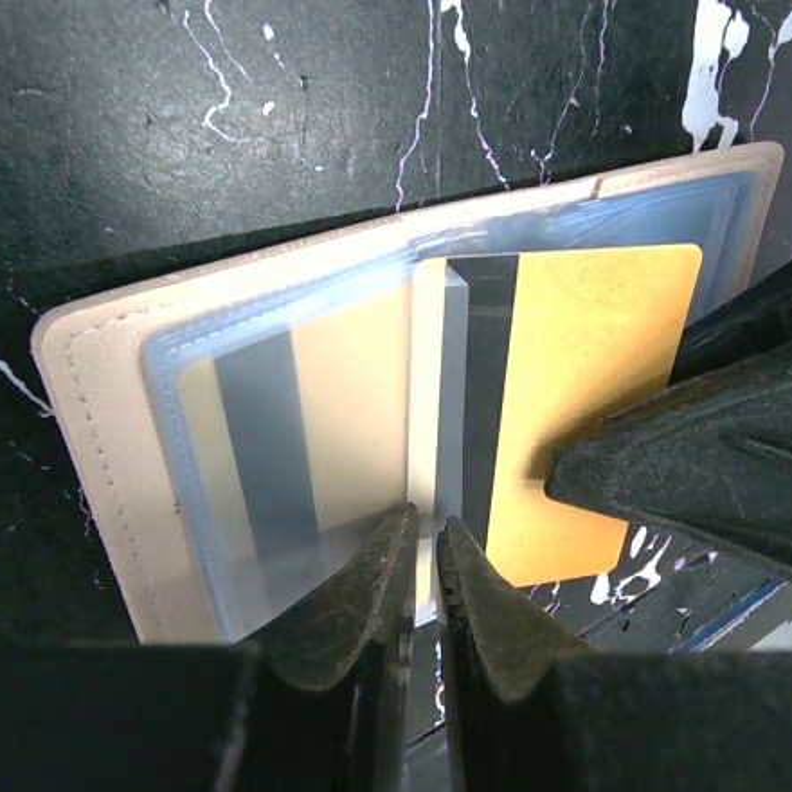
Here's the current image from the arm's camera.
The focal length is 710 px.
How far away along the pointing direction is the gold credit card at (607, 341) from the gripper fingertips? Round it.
2 cm
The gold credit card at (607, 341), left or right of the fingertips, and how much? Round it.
3 cm right
